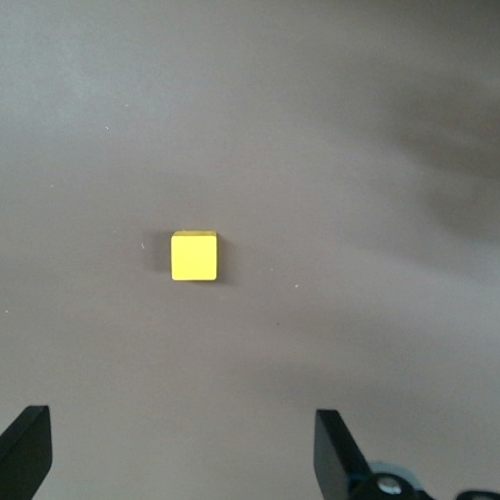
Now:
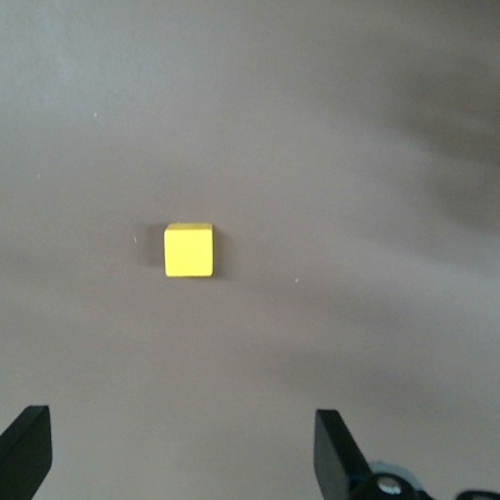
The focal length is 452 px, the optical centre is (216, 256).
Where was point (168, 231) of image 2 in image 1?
[174, 238]
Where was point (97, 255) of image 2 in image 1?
[105, 261]
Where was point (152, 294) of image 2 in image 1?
[158, 299]
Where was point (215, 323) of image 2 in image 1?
[218, 328]
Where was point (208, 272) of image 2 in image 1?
[213, 277]
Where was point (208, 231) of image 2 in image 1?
[213, 238]
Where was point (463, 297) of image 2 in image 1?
[455, 303]
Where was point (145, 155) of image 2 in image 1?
[154, 166]
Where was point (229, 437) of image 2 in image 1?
[231, 441]
